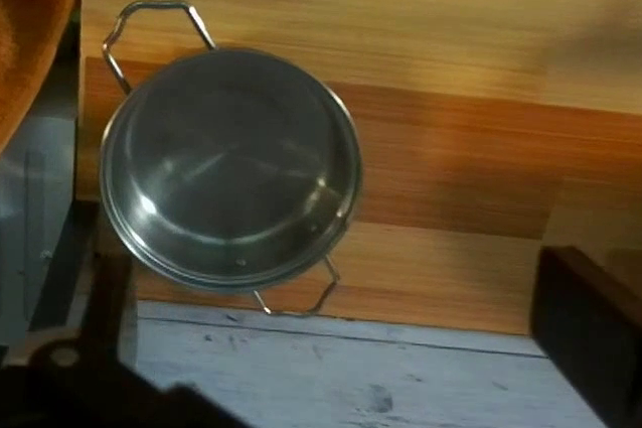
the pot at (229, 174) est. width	4 inches
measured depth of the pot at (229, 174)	12 inches
